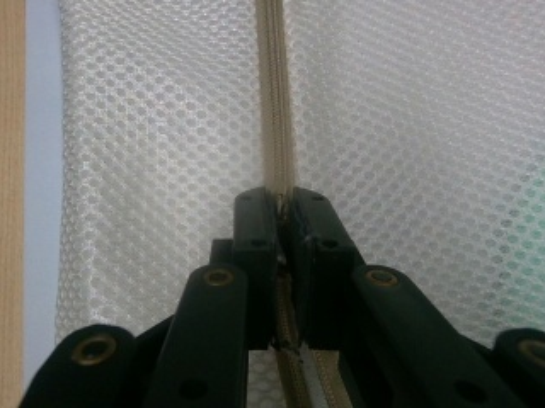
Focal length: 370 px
For the spot at pixel 126,128 and the spot at pixel 118,240, whose distance to the camera is larger?
Answer:
the spot at pixel 126,128
Is the spot at pixel 269,366 at less than 18 cm from the camera? Yes or no?
Answer:
yes
How far from the spot at pixel 45,165 is the spot at pixel 126,128, in centimetres?
Answer:
~3.7 cm
quick check: the spot at pixel 189,235 or the spot at pixel 273,301 closer to cam?
Answer:
the spot at pixel 273,301
Estimate depth: the spot at pixel 45,165. (Unit: centimetres)
Answer:
~12.9 cm
depth of the spot at pixel 414,313
(Unit: centimetres)
Answer:
~6.2 cm
what's the real distance the spot at pixel 189,235 to the spot at pixel 414,313
(Unit: centimetres)
Answer:
~6.0 cm
Please determine how far apart the spot at pixel 269,366 and the spot at pixel 118,240 are. (Unit: centimetres)
Answer:
~5.1 cm
